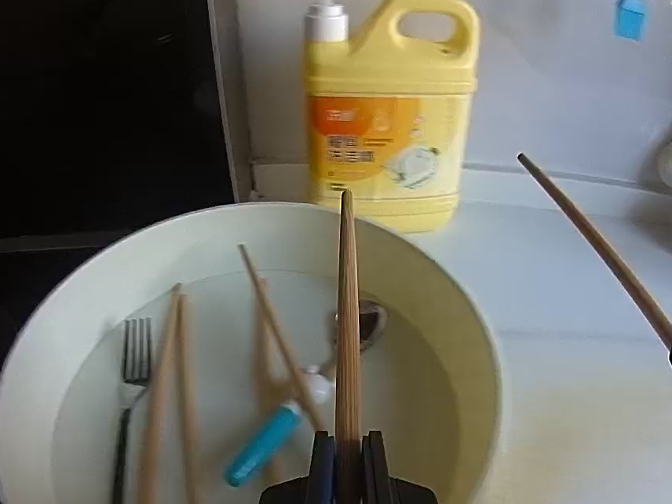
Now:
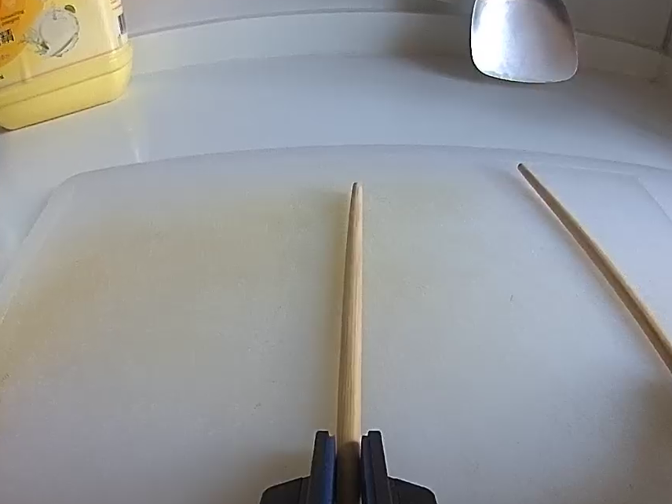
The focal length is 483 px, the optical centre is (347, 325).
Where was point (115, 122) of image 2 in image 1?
[461, 263]
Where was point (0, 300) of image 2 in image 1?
hidden
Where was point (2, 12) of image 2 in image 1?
[370, 133]
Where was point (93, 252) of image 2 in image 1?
[550, 415]
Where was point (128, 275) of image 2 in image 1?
[585, 437]
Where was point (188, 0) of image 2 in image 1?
[493, 146]
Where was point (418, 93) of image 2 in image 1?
[665, 276]
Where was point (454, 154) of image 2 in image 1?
out of view
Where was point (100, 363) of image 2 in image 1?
[597, 497]
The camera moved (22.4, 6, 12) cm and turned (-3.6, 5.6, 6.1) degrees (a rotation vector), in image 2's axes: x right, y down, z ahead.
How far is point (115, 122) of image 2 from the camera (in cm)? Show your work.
Same point in image 1: (461, 263)
Lens distortion: too large to triangulate
Depth ~ 30.2 cm
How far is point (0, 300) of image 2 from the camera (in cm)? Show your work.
Same point in image 1: hidden, so can't triangulate
Depth ~ 17.5 cm
